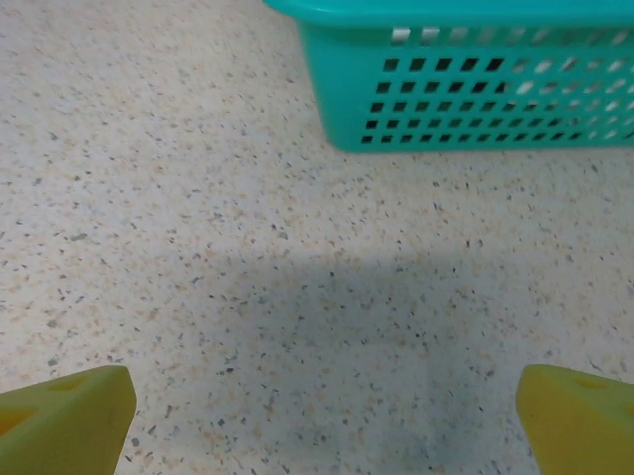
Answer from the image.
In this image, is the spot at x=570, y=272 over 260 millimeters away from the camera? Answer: nope
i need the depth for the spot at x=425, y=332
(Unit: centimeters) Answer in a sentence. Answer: From the viewpoint of this photo, the spot at x=425, y=332 is 17.5 centimeters away.
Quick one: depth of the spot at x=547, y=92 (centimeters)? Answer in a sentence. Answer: The z-distance from the camera to the spot at x=547, y=92 is 17.4 centimeters.
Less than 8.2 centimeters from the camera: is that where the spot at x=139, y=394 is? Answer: nope
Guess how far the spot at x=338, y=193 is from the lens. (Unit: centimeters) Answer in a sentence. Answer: From where the picture was taken, the spot at x=338, y=193 is about 21.1 centimeters away.
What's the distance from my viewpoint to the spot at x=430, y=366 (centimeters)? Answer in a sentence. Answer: The camera sees the spot at x=430, y=366 at a depth of 16.7 centimeters.
